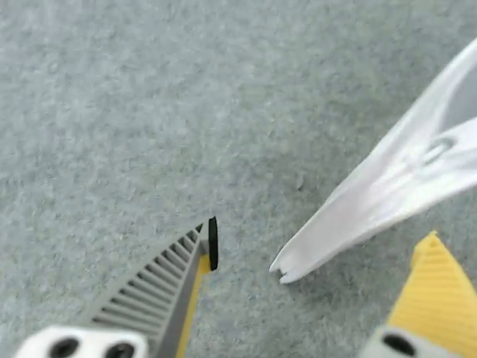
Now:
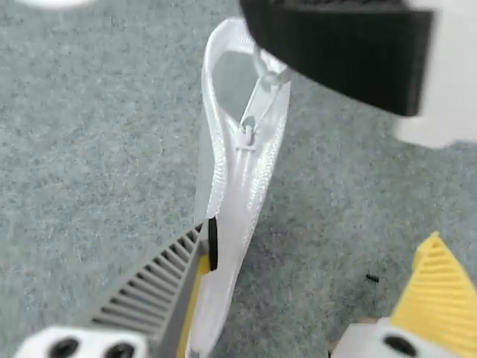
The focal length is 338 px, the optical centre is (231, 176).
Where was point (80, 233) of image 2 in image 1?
[164, 197]
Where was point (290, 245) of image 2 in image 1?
[388, 280]
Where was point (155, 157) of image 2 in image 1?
[264, 131]
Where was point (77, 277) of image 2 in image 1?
[152, 245]
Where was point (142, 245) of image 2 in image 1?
[226, 230]
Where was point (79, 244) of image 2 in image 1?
[161, 209]
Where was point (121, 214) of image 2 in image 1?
[212, 188]
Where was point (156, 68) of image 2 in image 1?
[295, 17]
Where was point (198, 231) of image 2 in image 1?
on the gripper
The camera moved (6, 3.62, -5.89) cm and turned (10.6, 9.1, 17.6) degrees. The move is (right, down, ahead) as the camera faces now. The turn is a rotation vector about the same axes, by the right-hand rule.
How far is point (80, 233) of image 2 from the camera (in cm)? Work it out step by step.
Same point in image 1: (164, 197)
Lens distortion: small
Corrected for the turn = (164, 197) rotated by (-10.6, -9.1, -17.6) degrees = (124, 293)
Parallax in y = 293 - 233 = 60 px
Pixels from centre = 293 - 176 = 117 px
Depth = (focal length * move down - pixels from centre * move ahead) / parallax = (338 * 3.62 - 117 * (-5.89)) / 60 = (1223.56 - (-689.13)) / 60 = 1912.69 / 60 = 31.9 cm
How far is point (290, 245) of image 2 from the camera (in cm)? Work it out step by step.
Same point in image 1: (388, 280)
Lens distortion: small
Corrected for the turn = (388, 280) rotated by (-10.6, -9.1, -17.6) degrees = (368, 297)
Parallax in x = 368 - 290 = 78 px
Pixels from centre = 368 - 231 = 137 px
Depth = (focal length * move right - pixels from centre * move ahead) / parallax = (338 * 6 - 137 * (-5.89)) / 78 = (2028 - (-806.93)) / 78 = 2834.93 / 78 = 36.3 cm
